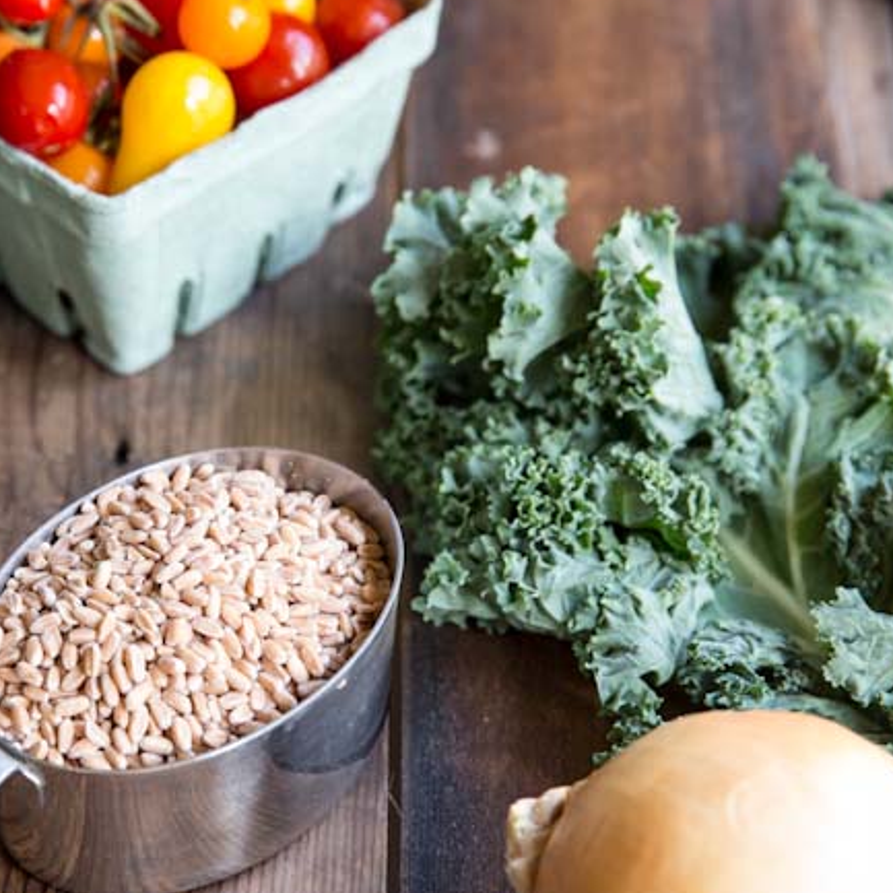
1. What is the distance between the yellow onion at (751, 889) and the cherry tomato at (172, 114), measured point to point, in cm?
23.9 cm
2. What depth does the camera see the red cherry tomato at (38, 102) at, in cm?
65.4 cm
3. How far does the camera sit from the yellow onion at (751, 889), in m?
0.523 m
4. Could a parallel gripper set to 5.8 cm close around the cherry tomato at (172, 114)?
yes
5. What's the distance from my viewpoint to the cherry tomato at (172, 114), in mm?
659 mm
